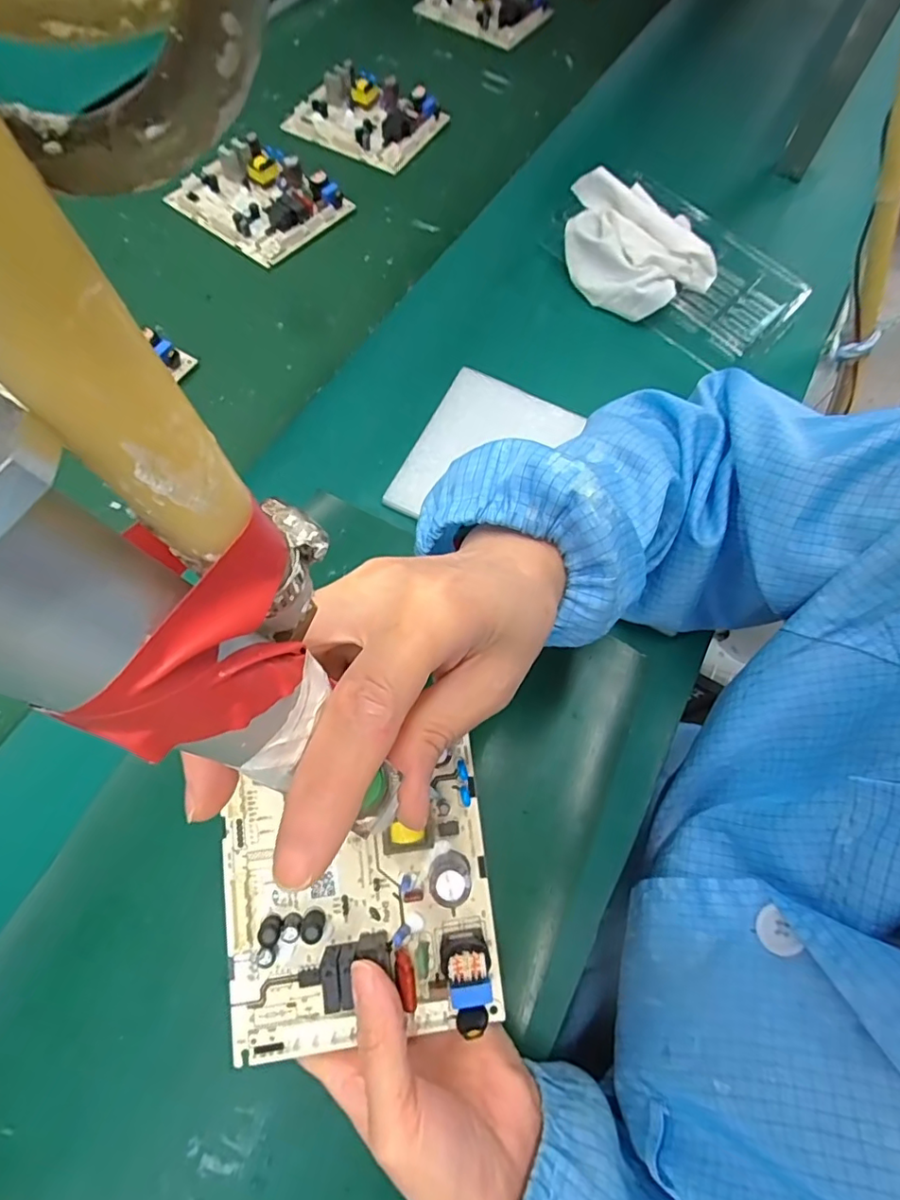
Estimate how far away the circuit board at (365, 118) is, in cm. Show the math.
Endpoints: (281, 128), (450, 119)
Actual span ≈ 18.4 cm
Apparent span = √((450 - 281)² + (128 - 119)²) = 169 px
Focal length ≈ 540 px
Depth = focal length · actual span / apparent span = 540 · 18.4 / 169 = 58.8 cm
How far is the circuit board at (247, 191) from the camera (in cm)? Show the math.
Endpoints: (164, 197), (355, 209)
Actual span ≈ 18.5 cm
Apparent span = √((355 - 164)² + (209 - 197)²) = 191 px
Depth = focal length · actual span / apparent span = 540 · 18.5 / 191 = 52.3 cm
